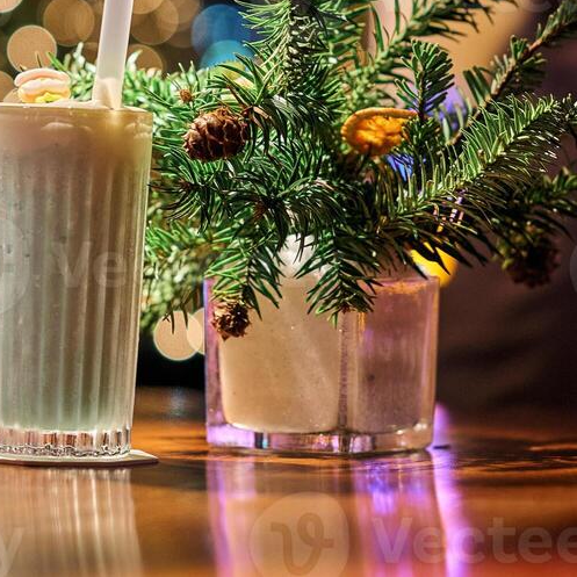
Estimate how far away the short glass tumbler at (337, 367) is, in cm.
180.2
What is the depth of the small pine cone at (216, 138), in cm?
175.7
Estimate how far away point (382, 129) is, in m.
1.805
